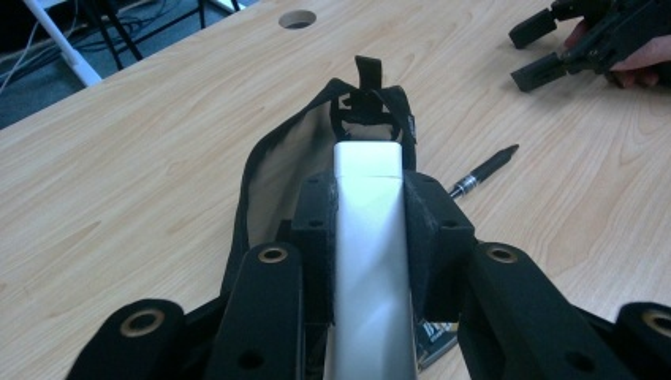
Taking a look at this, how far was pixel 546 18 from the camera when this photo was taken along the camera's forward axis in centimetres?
35.0

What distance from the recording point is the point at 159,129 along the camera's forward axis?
341mm

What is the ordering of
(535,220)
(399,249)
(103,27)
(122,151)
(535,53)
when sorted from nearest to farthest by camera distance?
(399,249) → (535,220) → (122,151) → (535,53) → (103,27)

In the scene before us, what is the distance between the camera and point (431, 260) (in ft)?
0.25

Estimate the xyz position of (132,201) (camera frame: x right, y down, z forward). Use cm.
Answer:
(-17.2, 0.9, 28.8)

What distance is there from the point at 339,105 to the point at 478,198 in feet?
0.44

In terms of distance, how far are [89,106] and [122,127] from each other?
6.4 centimetres

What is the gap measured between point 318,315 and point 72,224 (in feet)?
0.95

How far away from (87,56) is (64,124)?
1615mm

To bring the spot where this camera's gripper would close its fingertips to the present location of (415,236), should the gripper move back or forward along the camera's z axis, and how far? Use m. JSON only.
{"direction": "back", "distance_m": 0.026}

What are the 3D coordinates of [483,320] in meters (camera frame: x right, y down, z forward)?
(0.029, 0.026, 0.068)

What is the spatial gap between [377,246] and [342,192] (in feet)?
0.06

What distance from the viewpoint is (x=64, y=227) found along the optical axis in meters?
0.28

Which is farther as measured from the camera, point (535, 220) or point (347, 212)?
point (535, 220)

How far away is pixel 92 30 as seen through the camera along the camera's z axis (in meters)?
1.73

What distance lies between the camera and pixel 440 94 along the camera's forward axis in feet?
1.12

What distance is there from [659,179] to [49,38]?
226.1cm

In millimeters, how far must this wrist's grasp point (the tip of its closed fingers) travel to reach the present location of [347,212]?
18

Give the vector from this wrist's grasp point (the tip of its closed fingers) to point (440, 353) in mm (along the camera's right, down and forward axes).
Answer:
(51, 86, 82)

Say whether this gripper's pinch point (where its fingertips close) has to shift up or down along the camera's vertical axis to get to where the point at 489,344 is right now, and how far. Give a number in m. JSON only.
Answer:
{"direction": "down", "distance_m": 0.022}

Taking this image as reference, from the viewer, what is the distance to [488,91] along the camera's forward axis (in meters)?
0.34

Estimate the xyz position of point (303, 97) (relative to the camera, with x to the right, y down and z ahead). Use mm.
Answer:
(-33, -96, 353)

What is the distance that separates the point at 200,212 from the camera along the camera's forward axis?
0.907 feet

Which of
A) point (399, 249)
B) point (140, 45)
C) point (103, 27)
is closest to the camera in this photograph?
point (399, 249)

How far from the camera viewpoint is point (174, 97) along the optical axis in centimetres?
36.9

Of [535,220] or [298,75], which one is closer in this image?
[535,220]

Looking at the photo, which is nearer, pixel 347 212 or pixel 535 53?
pixel 347 212
